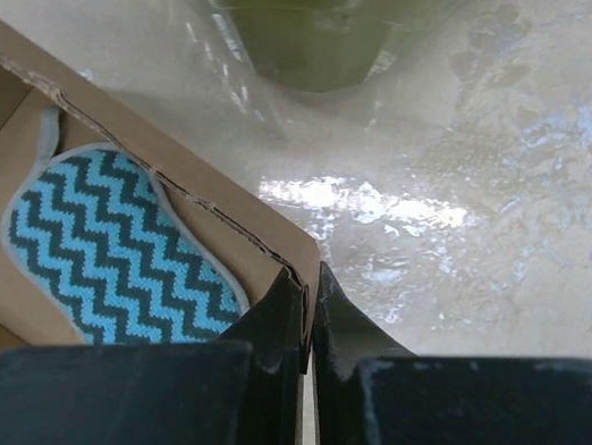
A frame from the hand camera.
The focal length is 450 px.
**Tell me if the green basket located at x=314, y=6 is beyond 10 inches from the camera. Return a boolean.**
False

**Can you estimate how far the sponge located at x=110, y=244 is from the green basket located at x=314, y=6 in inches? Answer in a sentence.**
The green basket located at x=314, y=6 and the sponge located at x=110, y=244 are 6.7 inches apart.

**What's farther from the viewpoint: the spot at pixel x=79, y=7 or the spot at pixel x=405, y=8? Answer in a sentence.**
Comparing the spot at pixel x=79, y=7 with the spot at pixel x=405, y=8, the object at greater depth is the spot at pixel x=79, y=7.

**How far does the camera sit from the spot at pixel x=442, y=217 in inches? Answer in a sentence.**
The spot at pixel x=442, y=217 has a depth from the camera of 10.3 inches.

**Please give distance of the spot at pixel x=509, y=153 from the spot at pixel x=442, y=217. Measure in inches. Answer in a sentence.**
Measured in 3D, the distance from the spot at pixel x=509, y=153 to the spot at pixel x=442, y=217 is 2.2 inches.

